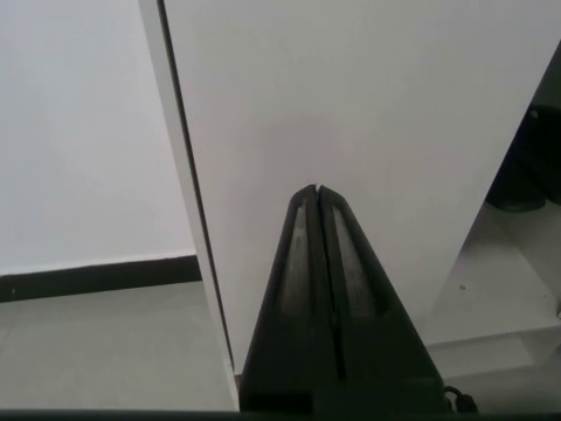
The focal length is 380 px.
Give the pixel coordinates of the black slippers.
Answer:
[551, 176]

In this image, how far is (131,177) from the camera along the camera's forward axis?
1.882 feet

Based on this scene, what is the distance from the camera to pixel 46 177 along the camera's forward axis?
555 millimetres

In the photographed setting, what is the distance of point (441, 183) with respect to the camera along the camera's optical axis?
287mm

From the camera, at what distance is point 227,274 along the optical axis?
0.301 metres

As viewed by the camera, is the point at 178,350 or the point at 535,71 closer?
the point at 535,71

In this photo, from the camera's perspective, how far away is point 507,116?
10.05 inches

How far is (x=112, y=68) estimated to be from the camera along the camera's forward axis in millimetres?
469

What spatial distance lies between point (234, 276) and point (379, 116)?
0.163 metres

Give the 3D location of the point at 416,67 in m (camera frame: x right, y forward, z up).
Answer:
(0.079, 0.220, 0.083)

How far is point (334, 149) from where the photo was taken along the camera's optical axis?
0.811ft

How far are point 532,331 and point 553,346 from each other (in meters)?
0.087

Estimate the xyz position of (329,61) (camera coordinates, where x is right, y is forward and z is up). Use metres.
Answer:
(0.026, 0.208, 0.081)

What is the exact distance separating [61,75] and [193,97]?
356 millimetres

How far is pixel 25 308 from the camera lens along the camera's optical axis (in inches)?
27.27

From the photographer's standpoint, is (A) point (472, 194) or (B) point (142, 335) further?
(B) point (142, 335)

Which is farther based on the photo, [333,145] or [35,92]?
[35,92]

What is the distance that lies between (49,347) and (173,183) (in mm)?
357
